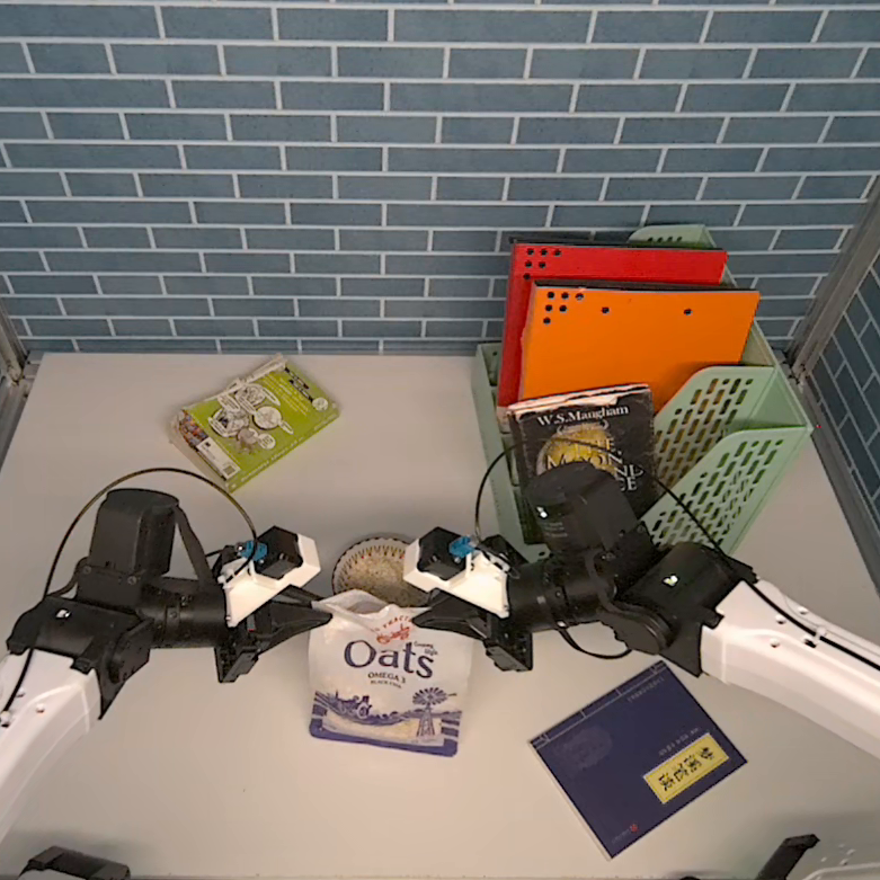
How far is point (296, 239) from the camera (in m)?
1.10
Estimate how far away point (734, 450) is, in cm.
81.5
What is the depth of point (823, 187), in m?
1.06
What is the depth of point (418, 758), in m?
0.86
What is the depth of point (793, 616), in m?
0.53
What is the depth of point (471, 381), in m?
1.19
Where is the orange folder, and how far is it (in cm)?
(575, 338), 90.4 cm
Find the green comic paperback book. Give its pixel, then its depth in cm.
(233, 430), 110.6 cm
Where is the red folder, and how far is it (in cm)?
(532, 265), 93.6 cm
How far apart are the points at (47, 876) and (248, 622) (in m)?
0.24
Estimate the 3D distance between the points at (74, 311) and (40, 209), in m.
0.18
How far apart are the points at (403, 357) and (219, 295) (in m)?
0.29
